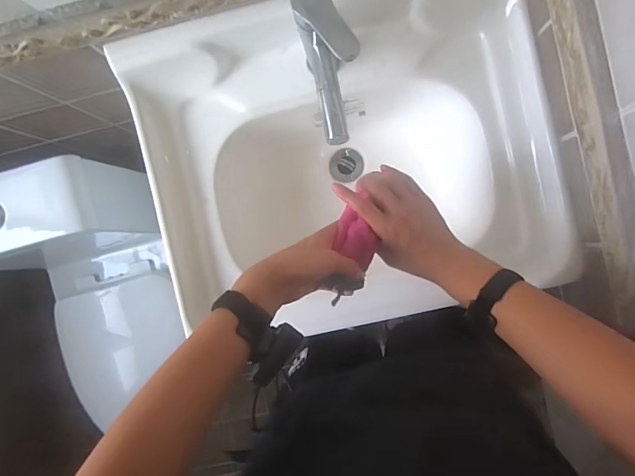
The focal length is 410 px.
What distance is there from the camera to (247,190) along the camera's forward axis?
2.380 feet

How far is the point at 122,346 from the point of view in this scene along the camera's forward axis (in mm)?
1279

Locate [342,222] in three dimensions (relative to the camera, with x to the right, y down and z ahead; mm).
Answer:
(32, -19, 524)

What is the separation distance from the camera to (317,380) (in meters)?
0.609

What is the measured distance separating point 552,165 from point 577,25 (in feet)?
0.600

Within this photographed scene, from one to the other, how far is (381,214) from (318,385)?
26.3 cm

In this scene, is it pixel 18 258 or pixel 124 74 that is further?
pixel 18 258

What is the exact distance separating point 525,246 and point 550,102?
20.9cm

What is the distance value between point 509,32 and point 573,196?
249 millimetres

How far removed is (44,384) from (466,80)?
1.582 m

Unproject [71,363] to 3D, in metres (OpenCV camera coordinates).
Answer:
(-0.658, 0.337, 1.126)

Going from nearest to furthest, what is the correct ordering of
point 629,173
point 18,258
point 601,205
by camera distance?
1. point 629,173
2. point 601,205
3. point 18,258

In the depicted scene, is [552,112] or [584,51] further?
[552,112]

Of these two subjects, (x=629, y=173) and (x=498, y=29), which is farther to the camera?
(x=498, y=29)

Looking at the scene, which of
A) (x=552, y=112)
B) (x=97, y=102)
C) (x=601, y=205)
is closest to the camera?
(x=601, y=205)

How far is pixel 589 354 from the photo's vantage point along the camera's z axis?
0.358 meters

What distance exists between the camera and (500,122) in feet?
2.020

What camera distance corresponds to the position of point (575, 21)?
0.474 meters

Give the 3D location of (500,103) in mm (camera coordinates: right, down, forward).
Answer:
(276, -202, 611)

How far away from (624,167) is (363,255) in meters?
0.308

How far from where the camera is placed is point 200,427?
37.4 centimetres

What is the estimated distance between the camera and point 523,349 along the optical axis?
0.407 metres

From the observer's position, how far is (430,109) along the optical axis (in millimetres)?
661
